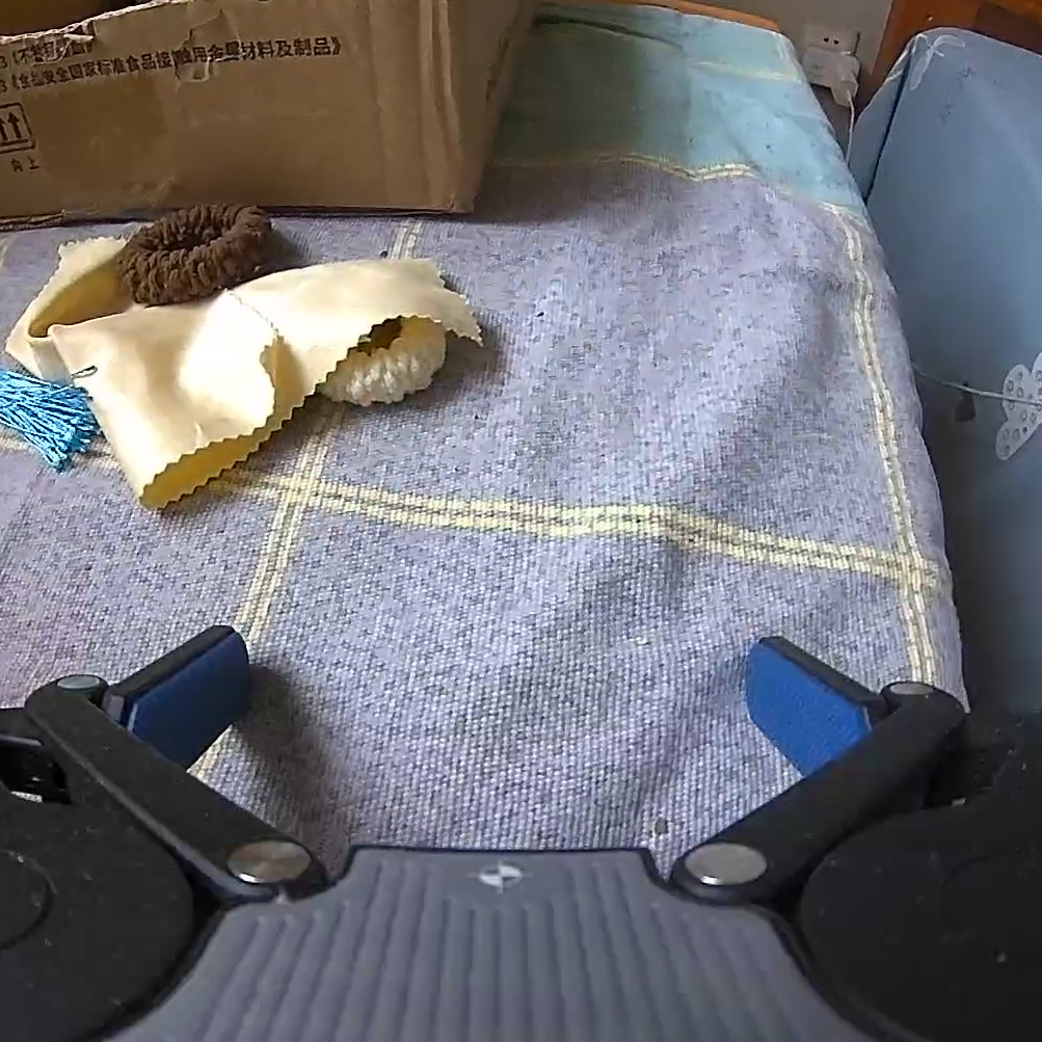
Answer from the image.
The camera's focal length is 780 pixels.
So how far is the box seen at (x=194, y=90) from the cream scrunchie seen at (x=392, y=366)? No need to be exact.
11 centimeters
Find the distance between the cloth and the camera. No need to be exact.
19 centimeters
Estimate the cream scrunchie's real width, not how big it looks in the image. No need to be exact.
2 centimeters
How long is the cream scrunchie? No need to be exact.
3 centimeters
distance from camera to the box? No need to be exact.
20 centimeters
